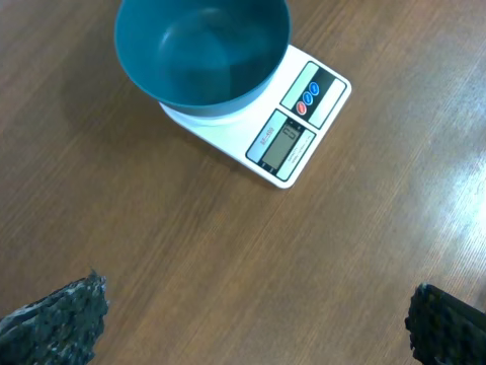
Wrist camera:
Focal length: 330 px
After a 20 centimeters push forward along its pointing axis, is the end effector still shy of the scale at column 299, row 128? Format: JSON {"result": true}
After a 20 centimeters push forward along its pointing axis, is the end effector still shy of the bowl at column 200, row 51? Format: JSON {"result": true}
Estimate the sideways and vertical offset of the bowl at column 200, row 51 from the gripper's line of sight. Answer in cm. A rough figure will do. Format: JSON Count right and down as positive. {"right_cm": -7, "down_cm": -4}
